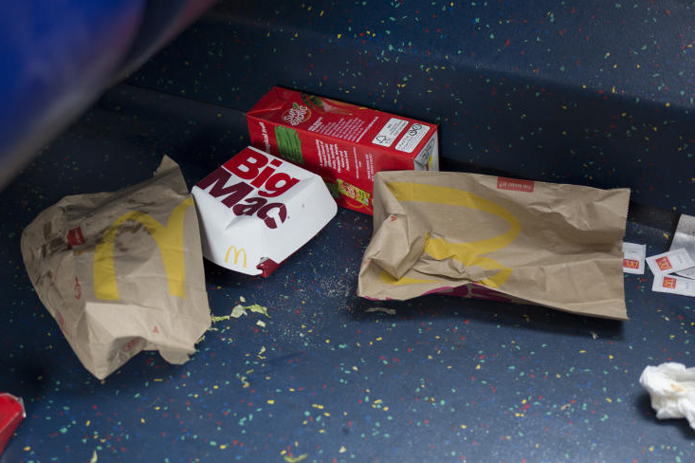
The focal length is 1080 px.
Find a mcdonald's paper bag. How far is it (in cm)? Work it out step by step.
Position in the image: (496, 241)
Edge pixels: (374, 231), (621, 252)
Apparent size = sqrt((621 - 374)**2 + (252 - 231)**2) = 248 px
Physical size ~ 22.8 cm
Depth = focal length * physical size / apparent size = 1080 * 22.8 / 248 = 99.3 cm
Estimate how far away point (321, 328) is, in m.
0.999
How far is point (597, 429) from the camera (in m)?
0.903
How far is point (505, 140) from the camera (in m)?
1.047
